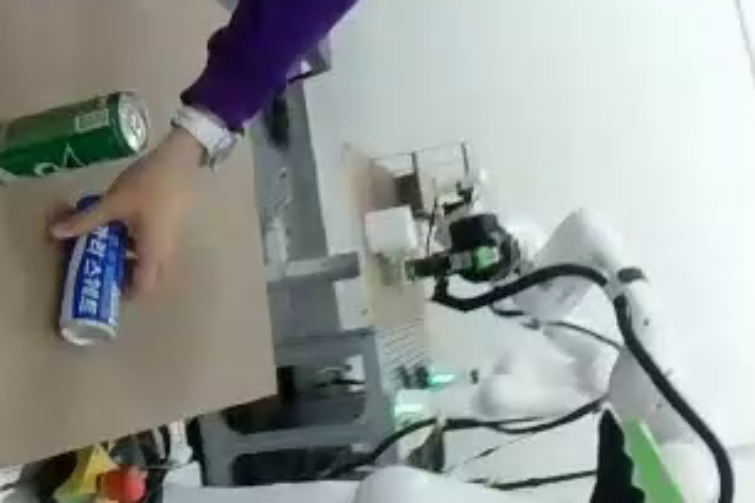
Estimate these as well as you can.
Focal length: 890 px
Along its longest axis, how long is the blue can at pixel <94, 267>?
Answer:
10.6 centimetres
